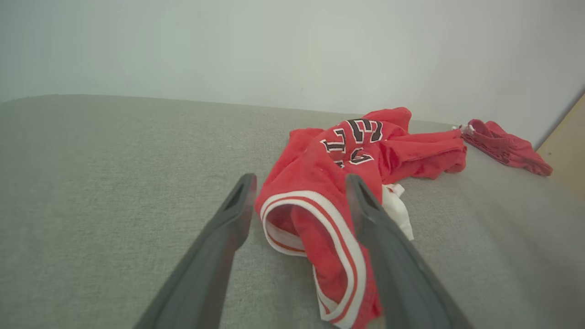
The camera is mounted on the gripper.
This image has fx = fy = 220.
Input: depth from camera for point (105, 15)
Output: 43.6cm
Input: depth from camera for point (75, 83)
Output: 49.0cm
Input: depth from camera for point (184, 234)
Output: 18.1cm
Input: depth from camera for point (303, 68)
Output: 59.7cm
